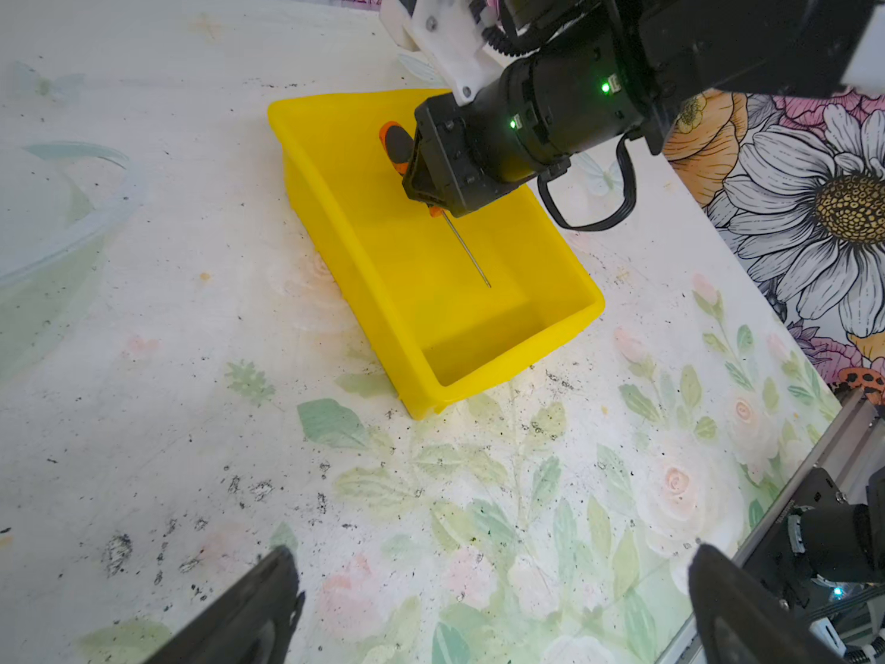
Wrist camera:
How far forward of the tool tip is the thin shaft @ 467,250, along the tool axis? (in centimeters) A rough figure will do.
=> Approximately 33 centimeters
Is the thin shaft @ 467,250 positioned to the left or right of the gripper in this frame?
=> Left
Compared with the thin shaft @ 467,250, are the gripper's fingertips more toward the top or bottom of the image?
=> Bottom
